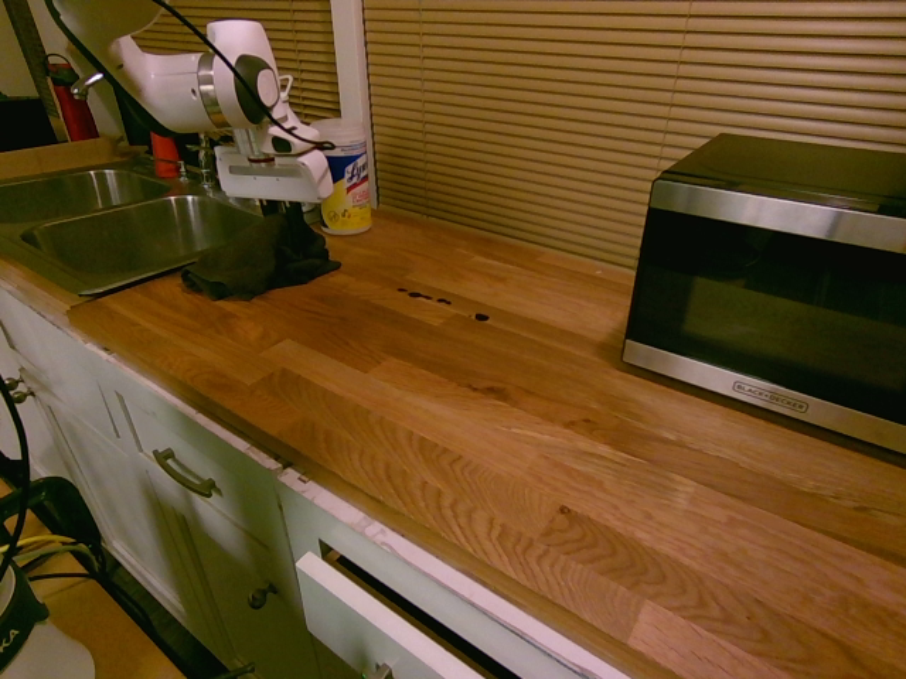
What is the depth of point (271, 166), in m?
0.86
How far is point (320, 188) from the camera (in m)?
0.85
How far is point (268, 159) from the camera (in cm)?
85.0
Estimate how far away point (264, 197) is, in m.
0.90
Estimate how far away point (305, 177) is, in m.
0.85
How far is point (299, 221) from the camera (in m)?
0.93
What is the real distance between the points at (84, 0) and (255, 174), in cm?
39.3
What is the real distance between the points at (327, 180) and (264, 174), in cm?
10.4
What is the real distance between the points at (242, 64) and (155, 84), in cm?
11.1
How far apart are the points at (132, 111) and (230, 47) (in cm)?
14.7
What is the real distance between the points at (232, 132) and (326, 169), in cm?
14.2
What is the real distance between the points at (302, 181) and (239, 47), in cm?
19.4
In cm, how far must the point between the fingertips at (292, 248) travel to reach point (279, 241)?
2.4
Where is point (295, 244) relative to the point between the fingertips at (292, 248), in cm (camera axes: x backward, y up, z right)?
2.4, 0.3, 1.2
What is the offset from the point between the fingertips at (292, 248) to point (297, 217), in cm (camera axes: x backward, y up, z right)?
4.1, 4.4, 2.1
